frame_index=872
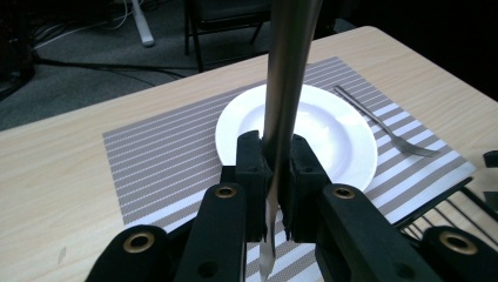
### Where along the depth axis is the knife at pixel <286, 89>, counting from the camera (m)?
About 0.068 m.

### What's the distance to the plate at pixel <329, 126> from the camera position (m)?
About 0.373 m.

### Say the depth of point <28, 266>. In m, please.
About 0.258 m.

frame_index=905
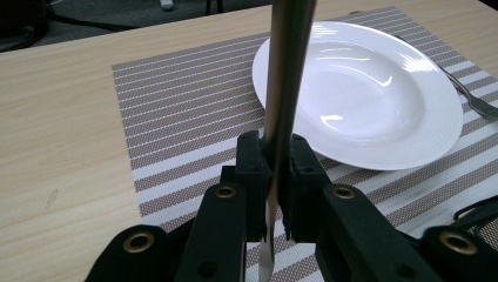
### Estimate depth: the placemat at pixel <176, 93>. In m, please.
About 0.282 m.

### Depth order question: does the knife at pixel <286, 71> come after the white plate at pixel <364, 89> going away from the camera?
No.

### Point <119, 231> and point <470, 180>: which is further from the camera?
Point <470, 180>.

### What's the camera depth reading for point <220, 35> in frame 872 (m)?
About 1.668 m.

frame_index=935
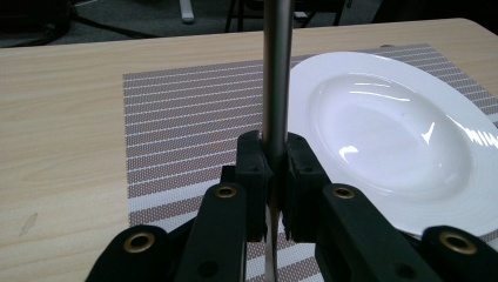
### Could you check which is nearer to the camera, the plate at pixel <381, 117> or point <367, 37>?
The plate at pixel <381, 117>.

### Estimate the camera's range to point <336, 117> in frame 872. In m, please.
About 0.371 m.

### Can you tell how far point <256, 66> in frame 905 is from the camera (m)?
About 0.262 m.

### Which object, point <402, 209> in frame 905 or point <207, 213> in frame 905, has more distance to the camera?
Point <402, 209> in frame 905.

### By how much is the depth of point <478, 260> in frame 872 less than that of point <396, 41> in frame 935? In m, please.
0.345 m.

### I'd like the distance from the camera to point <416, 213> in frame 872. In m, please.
About 0.314 m.

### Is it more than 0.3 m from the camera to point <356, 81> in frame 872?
Yes.

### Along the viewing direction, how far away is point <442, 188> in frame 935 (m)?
About 0.213 m.

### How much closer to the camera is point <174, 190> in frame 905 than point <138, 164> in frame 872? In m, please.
0.119 m.

